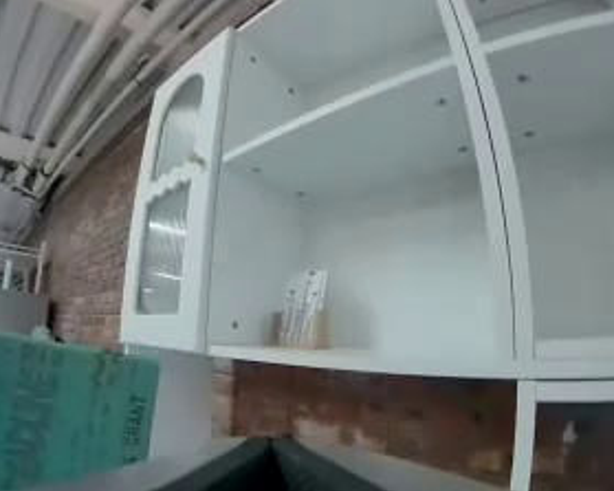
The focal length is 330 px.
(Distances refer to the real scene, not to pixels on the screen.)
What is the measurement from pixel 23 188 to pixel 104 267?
2077 mm

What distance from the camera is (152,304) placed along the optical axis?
0.582 metres

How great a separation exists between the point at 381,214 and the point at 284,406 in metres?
0.486

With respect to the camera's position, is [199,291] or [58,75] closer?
[199,291]

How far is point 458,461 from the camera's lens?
0.487 meters

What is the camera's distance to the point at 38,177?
2481 millimetres

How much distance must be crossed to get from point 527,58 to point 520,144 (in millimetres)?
183

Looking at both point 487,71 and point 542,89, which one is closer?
point 487,71

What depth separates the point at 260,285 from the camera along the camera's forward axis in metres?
0.579

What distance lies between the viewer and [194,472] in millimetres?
71

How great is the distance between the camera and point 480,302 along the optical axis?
19.02 inches

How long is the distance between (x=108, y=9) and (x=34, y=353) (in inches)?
59.56

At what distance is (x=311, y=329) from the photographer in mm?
522

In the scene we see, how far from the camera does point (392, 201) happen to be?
611mm

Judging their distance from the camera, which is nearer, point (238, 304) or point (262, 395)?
point (238, 304)

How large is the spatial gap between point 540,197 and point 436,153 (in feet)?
0.567

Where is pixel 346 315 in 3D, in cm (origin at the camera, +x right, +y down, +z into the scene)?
(7.5, 13.0, 61.1)

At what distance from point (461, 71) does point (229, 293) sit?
43.8cm

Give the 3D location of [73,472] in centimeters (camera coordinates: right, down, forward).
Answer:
(-22.8, 22.3, 23.7)

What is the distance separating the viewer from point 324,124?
455 mm

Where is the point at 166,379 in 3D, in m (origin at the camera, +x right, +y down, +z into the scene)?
(-0.324, 0.310, 0.688)

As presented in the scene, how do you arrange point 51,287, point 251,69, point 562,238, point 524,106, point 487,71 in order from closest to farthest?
point 487,71 → point 524,106 → point 562,238 → point 251,69 → point 51,287

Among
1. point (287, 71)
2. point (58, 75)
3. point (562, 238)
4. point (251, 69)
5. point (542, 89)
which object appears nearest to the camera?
point (542, 89)
